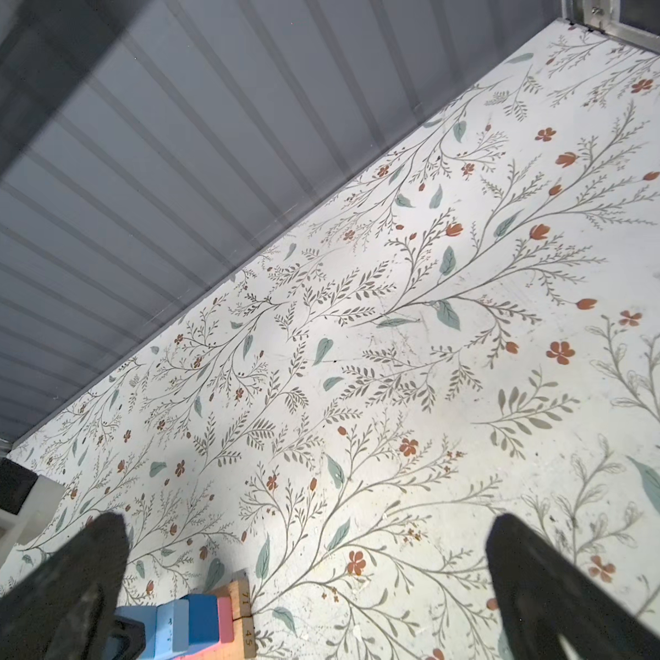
Please tell me how far I should go up or down in the tool frame to center on the tower at column 199, row 623. Use centimetres.
Answer: Down 22.3cm.
Distance the end effector must still advance to come level with the tower at column 199, row 623? Use centimetres.
Answer: About 9.0cm.
Side offset from my fingertips to the tower at column 199, row 623? Use centimetres.
Answer: Left 7.8cm.
